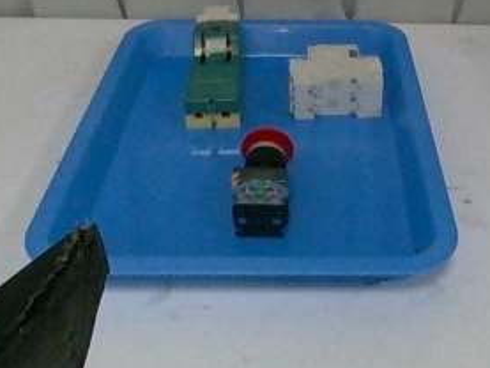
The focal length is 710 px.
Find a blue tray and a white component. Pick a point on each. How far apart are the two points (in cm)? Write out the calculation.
Blue tray: at (137, 174), depth ≈ 53.0 cm
White component: at (338, 80), depth ≈ 58.1 cm
Offset in the image plane ≈ 16.8 cm
Depth offset = 58.1 − 53.0 = 5.1 cm
Straight-line distance = √(offset in the image plane² + depth offset²) = √(16.8² + 5.1²) = 17.6 cm
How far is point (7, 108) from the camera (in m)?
0.60
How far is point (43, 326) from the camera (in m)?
0.08
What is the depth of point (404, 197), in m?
0.51
